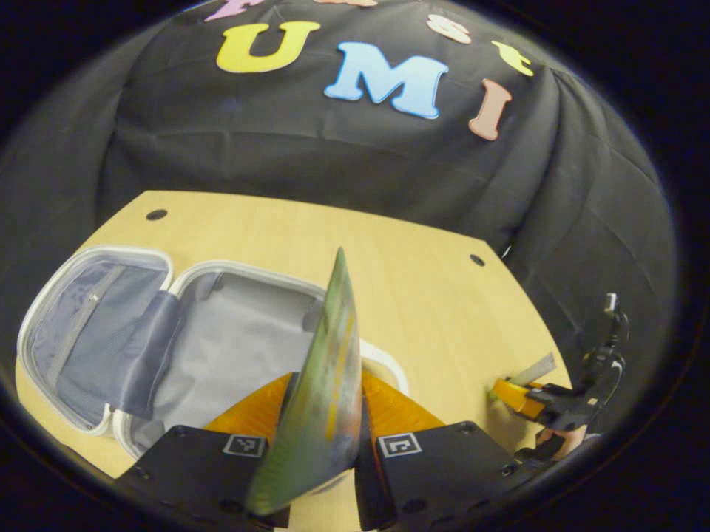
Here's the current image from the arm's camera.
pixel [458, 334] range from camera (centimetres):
44.1
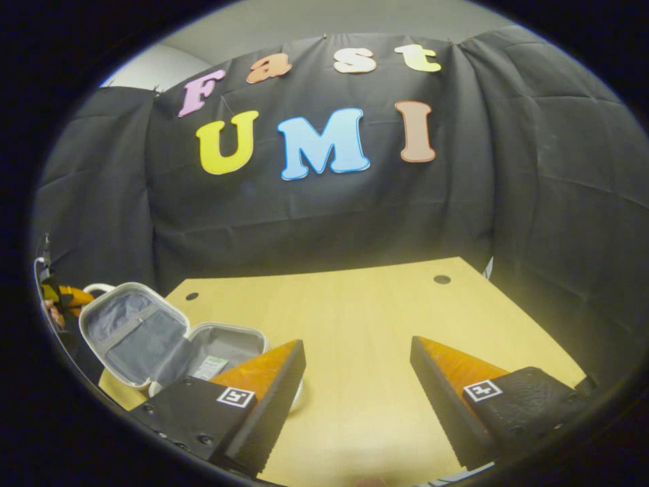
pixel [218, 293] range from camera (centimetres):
64.5
